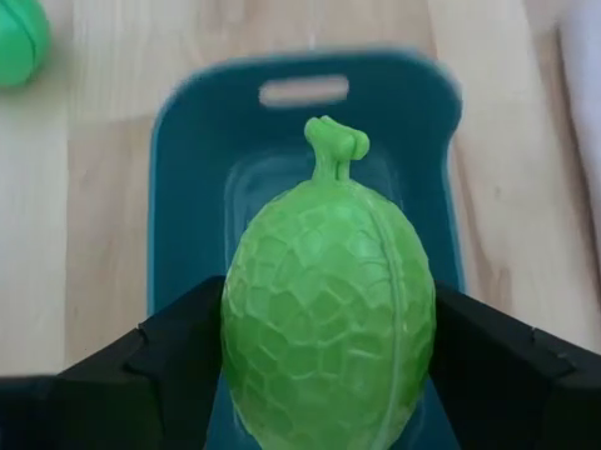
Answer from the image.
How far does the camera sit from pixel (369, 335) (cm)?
Somewhere near 7.4 centimetres.

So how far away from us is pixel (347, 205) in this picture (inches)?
Maybe 3.2 inches.

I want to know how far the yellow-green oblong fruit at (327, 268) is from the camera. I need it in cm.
7.5 centimetres, roughly.

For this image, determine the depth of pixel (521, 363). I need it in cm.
Its depth is about 6.5 centimetres.

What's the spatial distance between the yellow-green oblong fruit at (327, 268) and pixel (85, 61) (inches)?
They're about 7.5 inches apart.

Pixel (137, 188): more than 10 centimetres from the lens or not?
Yes.

